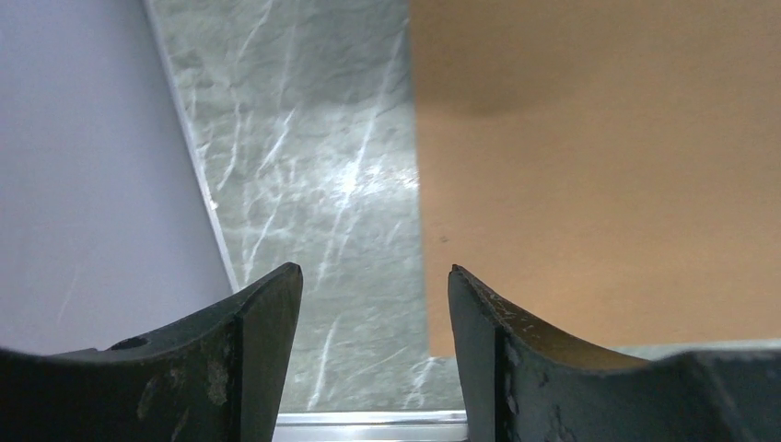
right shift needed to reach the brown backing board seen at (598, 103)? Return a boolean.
true
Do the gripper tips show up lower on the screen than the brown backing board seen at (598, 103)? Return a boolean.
true
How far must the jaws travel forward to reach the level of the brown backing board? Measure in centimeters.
about 10.1 cm
